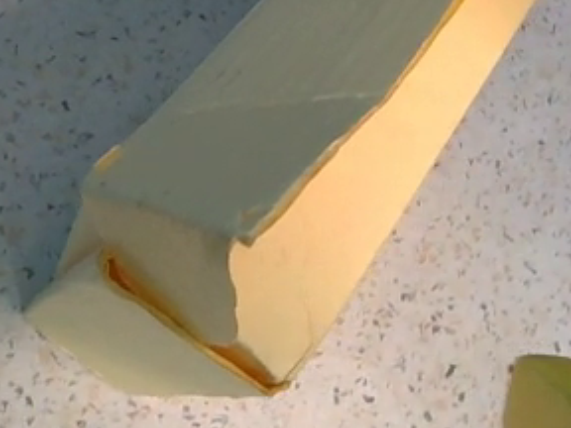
- Depth reading at the surface at x=332, y=80?
- 14.1 centimetres
- Q: distance between the surface at x=240, y=363 and the surface at x=112, y=183?
- 4.1 centimetres
- The surface at x=2, y=294 or the surface at x=332, y=199, farther from camera?
- the surface at x=2, y=294
- Depth estimate for the surface at x=393, y=34, please.
- 14.4 centimetres
